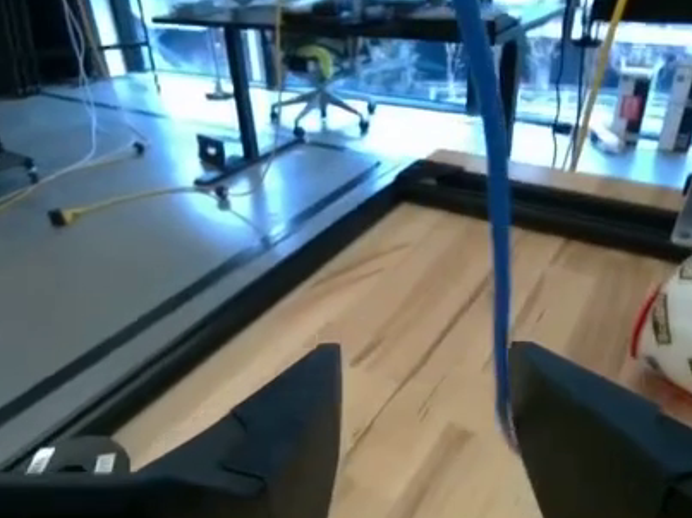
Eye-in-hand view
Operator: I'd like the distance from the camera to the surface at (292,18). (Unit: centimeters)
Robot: 213.5 centimeters
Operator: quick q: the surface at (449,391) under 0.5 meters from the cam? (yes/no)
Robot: yes
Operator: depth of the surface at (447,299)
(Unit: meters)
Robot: 0.476 meters
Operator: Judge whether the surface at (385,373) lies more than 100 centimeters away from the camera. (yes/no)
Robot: no
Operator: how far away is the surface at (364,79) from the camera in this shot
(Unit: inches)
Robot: 139.7 inches
